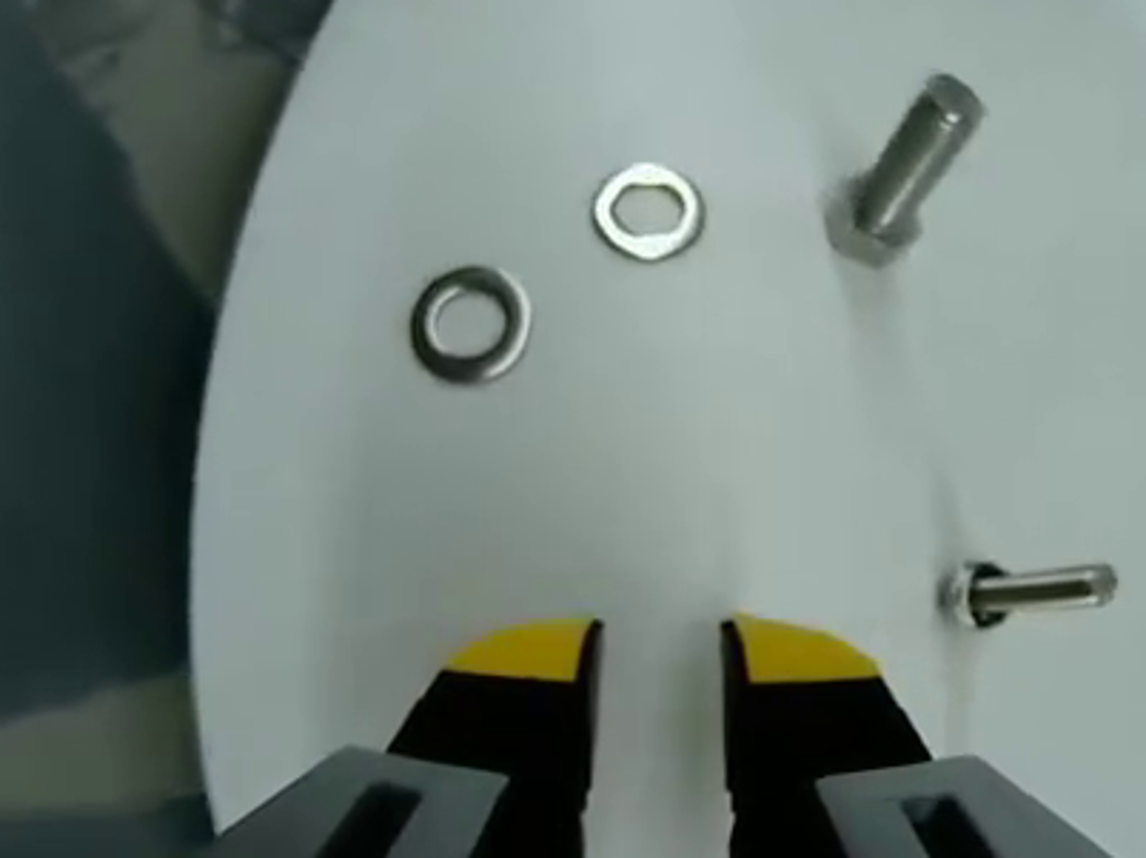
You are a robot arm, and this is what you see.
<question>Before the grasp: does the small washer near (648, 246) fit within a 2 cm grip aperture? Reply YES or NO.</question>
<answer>NO.</answer>
